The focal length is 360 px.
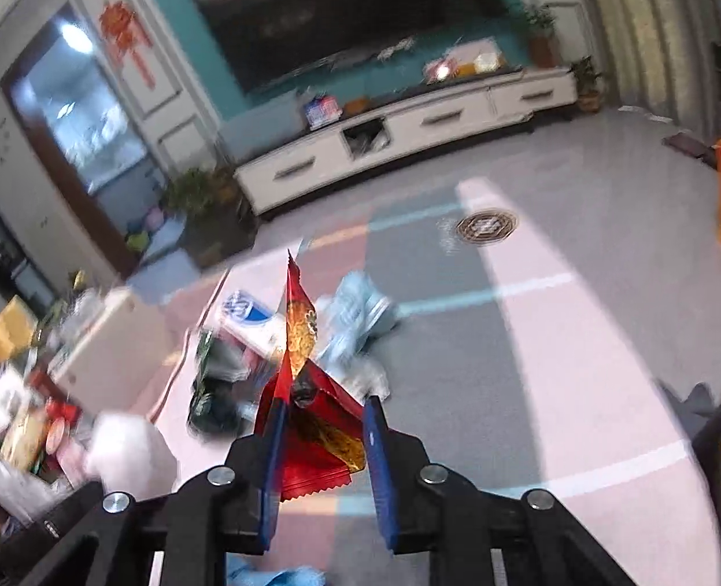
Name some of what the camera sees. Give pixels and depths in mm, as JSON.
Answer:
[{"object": "red snack wrapper", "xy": [313, 434], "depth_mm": 130}]

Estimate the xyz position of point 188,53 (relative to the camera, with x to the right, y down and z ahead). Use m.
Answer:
(-0.978, -1.466, 1.596)

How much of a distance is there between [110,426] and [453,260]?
1.266 ft

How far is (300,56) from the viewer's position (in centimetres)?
168.1

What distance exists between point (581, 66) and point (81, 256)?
4.03 metres

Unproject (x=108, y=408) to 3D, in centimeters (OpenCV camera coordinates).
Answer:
(-35.9, 16.1, 39.9)

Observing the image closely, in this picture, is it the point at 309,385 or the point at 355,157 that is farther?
the point at 355,157

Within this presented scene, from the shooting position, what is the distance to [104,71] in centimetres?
152.1

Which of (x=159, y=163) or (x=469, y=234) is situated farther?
(x=159, y=163)

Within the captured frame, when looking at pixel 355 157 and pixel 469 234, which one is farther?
pixel 355 157

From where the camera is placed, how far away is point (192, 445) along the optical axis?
33.5 cm

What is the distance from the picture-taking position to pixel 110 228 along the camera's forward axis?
2473 millimetres

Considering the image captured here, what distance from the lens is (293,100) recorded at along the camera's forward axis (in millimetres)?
1683

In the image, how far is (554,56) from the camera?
162.8 cm

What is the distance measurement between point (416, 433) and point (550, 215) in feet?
3.59

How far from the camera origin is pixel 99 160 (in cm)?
320.3

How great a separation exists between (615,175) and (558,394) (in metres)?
1.45

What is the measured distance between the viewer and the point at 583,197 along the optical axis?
1.12 m
